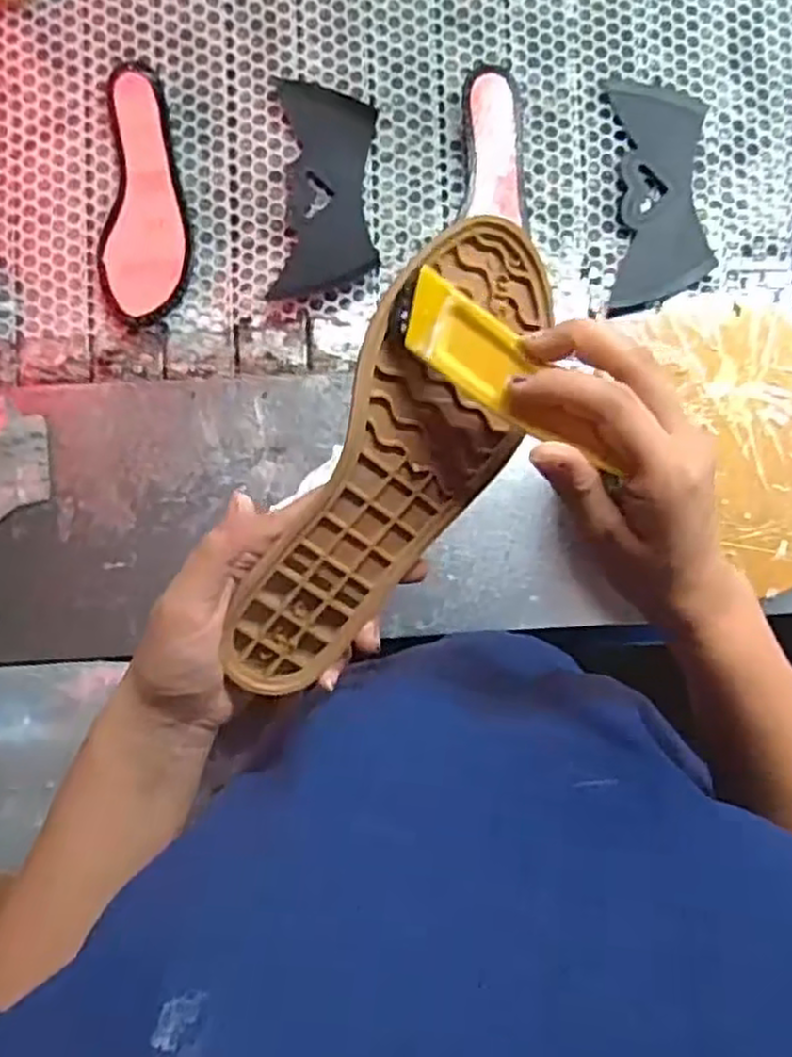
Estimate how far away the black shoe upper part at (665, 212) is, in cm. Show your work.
Edges: (631, 80), (636, 310)
True size: about 21.7 cm
Size in the image = sqrt((636 - 631)^2 + (310 - 80)^2) = 230 px
Focal length: about 750 px
Depth = focal length * true size / size in the image = 750 * 21.7 / 230 = 70.8 cm
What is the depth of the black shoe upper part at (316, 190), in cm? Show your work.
Edges: (315, 82), (305, 300)
True size: about 20.2 cm
Size in the image = sqrt((315 - 305)^2 + (300 - 82)^2) = 218 px
Depth = focal length * true size / size in the image = 750 * 20.2 / 218 = 69.5 cm
